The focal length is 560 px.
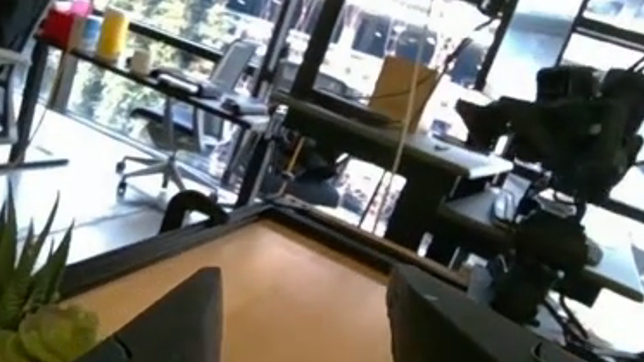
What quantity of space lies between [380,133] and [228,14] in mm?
2621

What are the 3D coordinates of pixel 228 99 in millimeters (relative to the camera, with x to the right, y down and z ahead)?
(-397, -344, 2320)

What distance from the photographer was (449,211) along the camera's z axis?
105.3cm

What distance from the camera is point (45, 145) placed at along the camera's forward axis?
3288mm

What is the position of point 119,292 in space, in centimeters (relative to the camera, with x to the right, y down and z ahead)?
(-18.4, 10.1, 48.7)

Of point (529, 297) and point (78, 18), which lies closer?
point (529, 297)

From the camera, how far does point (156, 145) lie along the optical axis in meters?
3.538

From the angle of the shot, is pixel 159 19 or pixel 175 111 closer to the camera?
pixel 175 111

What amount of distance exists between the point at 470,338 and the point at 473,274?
2.667ft

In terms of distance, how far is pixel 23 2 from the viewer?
73.54 inches

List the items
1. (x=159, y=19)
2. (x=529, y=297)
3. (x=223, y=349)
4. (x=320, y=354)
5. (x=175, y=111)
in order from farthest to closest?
(x=159, y=19) → (x=175, y=111) → (x=529, y=297) → (x=320, y=354) → (x=223, y=349)

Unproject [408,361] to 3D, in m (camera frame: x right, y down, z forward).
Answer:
(0.013, 0.028, 0.090)

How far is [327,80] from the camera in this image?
1.313 meters

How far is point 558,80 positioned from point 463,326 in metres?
0.641

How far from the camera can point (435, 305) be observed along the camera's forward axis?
0.084m

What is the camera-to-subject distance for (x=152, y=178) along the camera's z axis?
11.188 ft

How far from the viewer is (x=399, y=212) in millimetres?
1117

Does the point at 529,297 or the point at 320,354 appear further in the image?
the point at 529,297

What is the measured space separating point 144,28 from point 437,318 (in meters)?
3.872

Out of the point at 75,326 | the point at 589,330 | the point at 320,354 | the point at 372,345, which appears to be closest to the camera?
the point at 75,326

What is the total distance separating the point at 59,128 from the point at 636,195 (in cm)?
335.4

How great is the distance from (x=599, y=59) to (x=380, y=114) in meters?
2.024

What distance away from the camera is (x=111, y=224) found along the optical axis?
2.735 m
